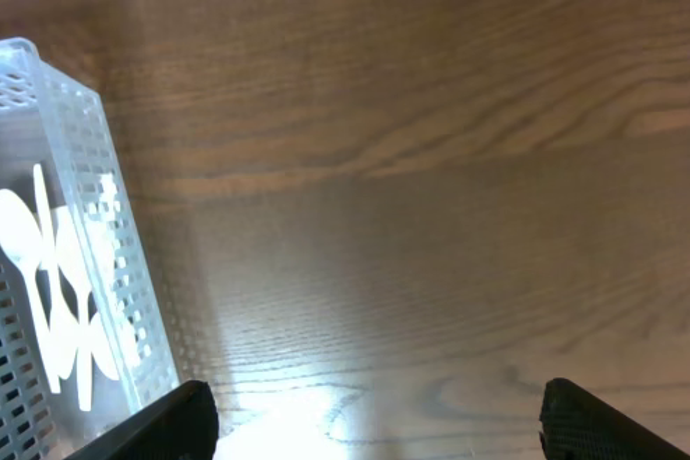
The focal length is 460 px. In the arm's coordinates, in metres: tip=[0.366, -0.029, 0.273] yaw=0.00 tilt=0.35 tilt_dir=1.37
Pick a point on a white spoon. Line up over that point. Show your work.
White spoon: pixel (71, 267)
Going straight down, the gripper lands at: (347, 262)
Offset right in the picture ≈ -0.217 m
Offset up in the picture ≈ -0.002 m
Picture right, in the arm's axes = (cos(yaw), sin(yaw)) = (cos(0.00), sin(0.00)) = (1.000, 0.000)
Picture up, in the arm's axes = (-sin(yaw), cos(yaw)) = (0.000, 1.000)
Move = offset right * picture right + offset up * picture up = -0.217 * (1.000, 0.000) + (-0.002) * (0.000, 1.000) = (-0.217, -0.002) m
Target = tip + move = (0.366, -0.029) + (-0.217, -0.002) = (0.149, -0.031) m
Length of the move = sqrt((-0.217)^2 + (-0.002)^2) = 0.217 m
Already lined up (within 0.02 m)? 0.217 >= 0.02, so no
